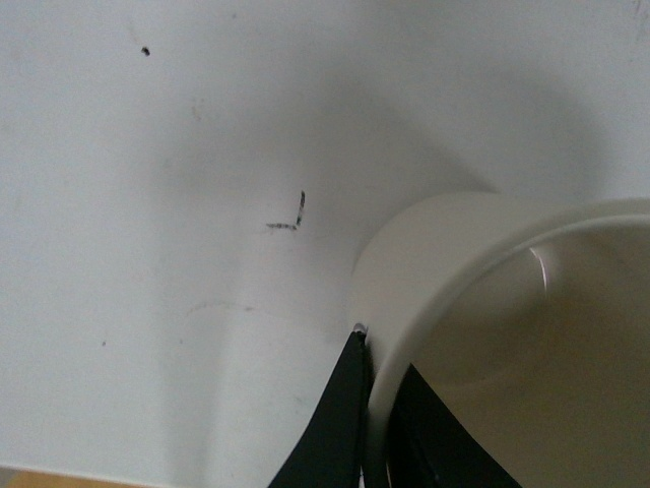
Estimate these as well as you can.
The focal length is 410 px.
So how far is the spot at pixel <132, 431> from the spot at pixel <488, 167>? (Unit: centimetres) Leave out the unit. 18.1
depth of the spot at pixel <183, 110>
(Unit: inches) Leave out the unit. 6.0
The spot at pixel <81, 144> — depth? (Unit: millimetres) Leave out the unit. 152
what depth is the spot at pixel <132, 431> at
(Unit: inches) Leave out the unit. 6.7
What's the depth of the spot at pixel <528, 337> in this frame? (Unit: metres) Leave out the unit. 0.157
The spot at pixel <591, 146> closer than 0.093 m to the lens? No
